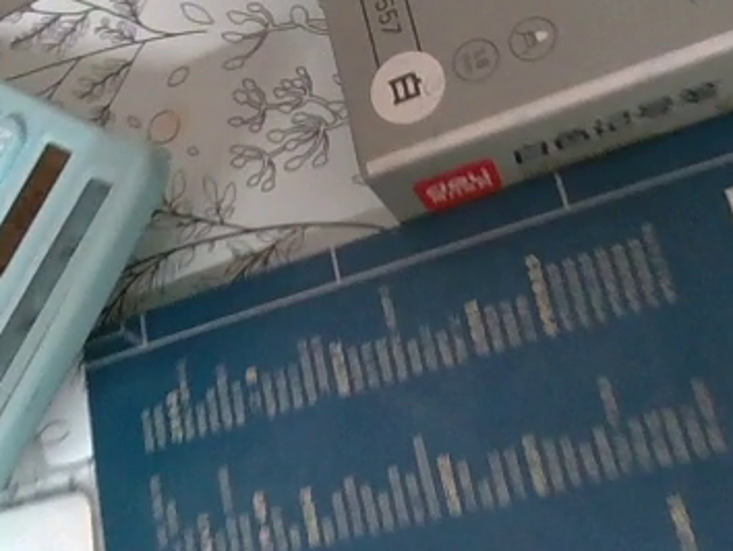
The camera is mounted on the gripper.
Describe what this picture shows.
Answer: A grey box with a red label and a dark blue sheet with rows of worn, pale markings lie on a white cloth with a leafy line pattern, with part of a pale teal slotted object at the left.
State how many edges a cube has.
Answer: A cube has 12 edges.
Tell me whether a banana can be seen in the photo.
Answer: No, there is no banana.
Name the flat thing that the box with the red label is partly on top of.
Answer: The dark blue sheet or mat
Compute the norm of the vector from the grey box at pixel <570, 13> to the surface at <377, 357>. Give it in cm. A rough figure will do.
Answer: 7
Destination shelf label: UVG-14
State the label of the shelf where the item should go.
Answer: The item should go to the shelf labelled UVG-14.
